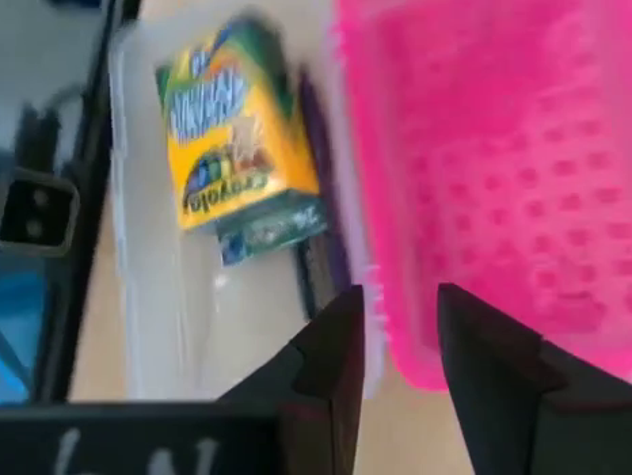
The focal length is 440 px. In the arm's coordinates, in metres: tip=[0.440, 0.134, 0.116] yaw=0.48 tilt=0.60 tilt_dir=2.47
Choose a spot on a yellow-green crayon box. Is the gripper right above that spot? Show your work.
Yellow-green crayon box: pixel (233, 122)
Where the gripper would land: (442, 308)
Gap right in the picture ≈ -0.093 m
Gap up in the picture ≈ 0.089 m
Picture right, in the arm's axes = (cos(yaw), sin(yaw)) = (cos(0.48), sin(0.48)) = (0.887, 0.462)
Picture up, in the arm's axes = (-sin(yaw), cos(yaw)) = (-0.462, 0.887)
Move = gap right · picture right + gap up · picture up = -0.093 · (0.887, 0.462) + 0.089 · (-0.462, 0.887) = (-0.124, 0.036) m
Target = tip + move = (0.440, 0.134) + (-0.124, 0.036) = (0.316, 0.170) m
Distance to move = √((-0.124)² + 0.036²) = 0.129 m
Lined up (within 0.02 m)? 0.129 ≥ 0.02, so no
